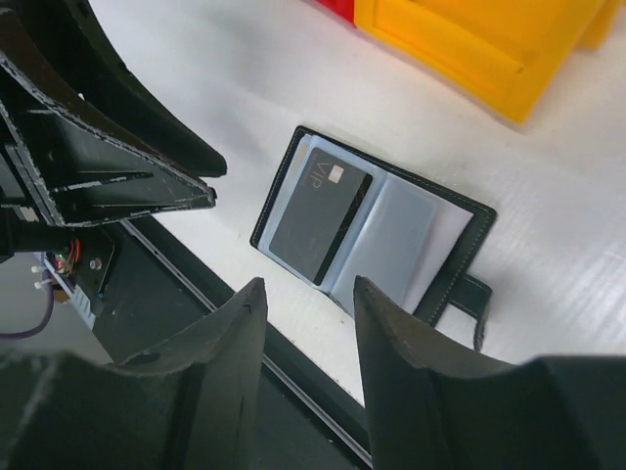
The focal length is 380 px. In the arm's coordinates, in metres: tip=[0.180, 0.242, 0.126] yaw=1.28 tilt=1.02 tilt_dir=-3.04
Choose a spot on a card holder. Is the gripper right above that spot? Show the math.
Card holder: at (453, 286)
Where the gripper would land: (407, 270)
Gap right in the image: about 0.029 m
Gap up in the image: about -0.008 m
Image right, in the arm's axes = (cos(yaw), sin(yaw)) = (cos(1.28), sin(1.28)) = (0.287, 0.958)
Image up, in the arm's axes = (-sin(yaw), cos(yaw)) = (-0.958, 0.287)
Move = gap right * image right + gap up * image up = 0.029 * (0.287, 0.958) + (-0.008) * (-0.958, 0.287) = (0.016, 0.025) m
Goal = tip + move = (0.180, 0.242) + (0.016, 0.025) = (0.196, 0.267) m
Distance to move = sqrt(0.016^2 + 0.025^2) = 0.030 m
Lined up (within 0.02 m)? 0.030 >= 0.02, so no
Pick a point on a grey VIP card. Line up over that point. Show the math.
Grey VIP card: at (331, 188)
Where the gripper would land: (407, 270)
Gap right in the image: about -0.049 m
Gap up in the image: about 0.057 m
Image right, in the arm's axes = (cos(yaw), sin(yaw)) = (cos(1.28), sin(1.28)) = (0.287, 0.958)
Image up, in the arm's axes = (-sin(yaw), cos(yaw)) = (-0.958, 0.287)
Move = gap right * image right + gap up * image up = -0.049 * (0.287, 0.958) + 0.057 * (-0.958, 0.287) = (-0.069, -0.031) m
Goal = tip + move = (0.180, 0.242) + (-0.069, -0.031) = (0.111, 0.211) m
Distance to move = sqrt((-0.069)^2 + (-0.031)^2) = 0.076 m
Already lined up (within 0.02 m)? 0.076 >= 0.02, so no
